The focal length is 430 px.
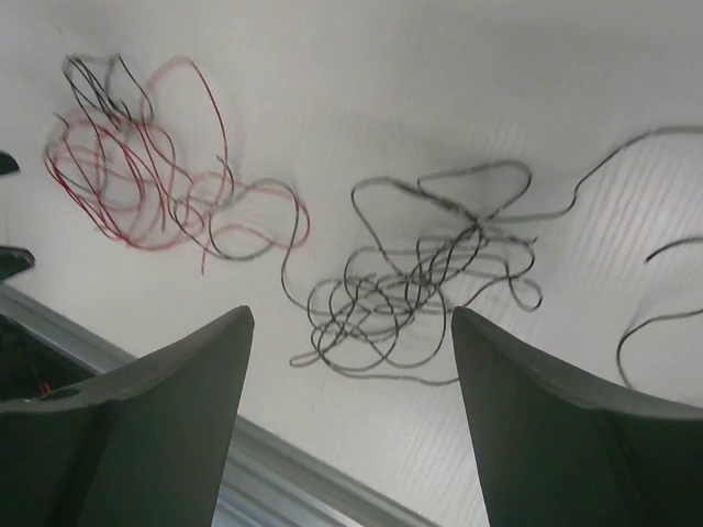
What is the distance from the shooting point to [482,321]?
0.125 m

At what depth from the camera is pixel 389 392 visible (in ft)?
1.014

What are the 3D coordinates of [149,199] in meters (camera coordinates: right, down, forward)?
(-0.168, -0.054, 0.345)

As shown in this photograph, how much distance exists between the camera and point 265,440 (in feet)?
1.203

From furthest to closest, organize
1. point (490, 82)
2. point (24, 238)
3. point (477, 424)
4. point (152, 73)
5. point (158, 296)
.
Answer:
1. point (24, 238)
2. point (158, 296)
3. point (152, 73)
4. point (490, 82)
5. point (477, 424)

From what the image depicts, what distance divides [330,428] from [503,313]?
6.54 inches

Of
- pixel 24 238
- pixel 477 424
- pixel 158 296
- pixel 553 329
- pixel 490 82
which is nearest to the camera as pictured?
pixel 477 424

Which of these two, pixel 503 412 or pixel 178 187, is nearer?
pixel 503 412

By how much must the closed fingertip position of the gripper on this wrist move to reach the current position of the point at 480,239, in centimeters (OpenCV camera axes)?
(7.5, -3.3, 10.9)

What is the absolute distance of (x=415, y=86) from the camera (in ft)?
0.820

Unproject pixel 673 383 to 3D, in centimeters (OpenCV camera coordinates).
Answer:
(17.8, 6.7, 24.1)

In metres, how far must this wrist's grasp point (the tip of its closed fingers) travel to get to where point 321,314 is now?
0.166

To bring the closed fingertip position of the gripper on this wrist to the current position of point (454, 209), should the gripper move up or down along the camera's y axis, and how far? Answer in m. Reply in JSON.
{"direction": "up", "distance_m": 0.052}

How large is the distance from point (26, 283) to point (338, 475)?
0.372m

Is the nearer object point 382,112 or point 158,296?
point 382,112

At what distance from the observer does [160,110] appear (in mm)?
319

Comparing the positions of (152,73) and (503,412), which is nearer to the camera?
(503,412)

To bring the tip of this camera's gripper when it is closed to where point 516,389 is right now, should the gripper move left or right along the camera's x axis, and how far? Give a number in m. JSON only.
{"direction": "right", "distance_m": 0.035}

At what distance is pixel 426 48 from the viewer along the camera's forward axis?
24.3 cm

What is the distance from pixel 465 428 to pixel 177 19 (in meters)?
0.347

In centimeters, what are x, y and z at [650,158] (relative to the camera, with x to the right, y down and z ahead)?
(14.9, -5.5, 21.8)

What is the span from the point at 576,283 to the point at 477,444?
16.1 centimetres

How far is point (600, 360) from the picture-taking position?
252 mm

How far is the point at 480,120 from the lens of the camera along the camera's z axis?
0.794 feet

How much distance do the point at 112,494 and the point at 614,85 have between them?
0.258 meters

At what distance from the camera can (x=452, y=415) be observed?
0.970 feet

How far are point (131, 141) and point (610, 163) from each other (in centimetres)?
33.4
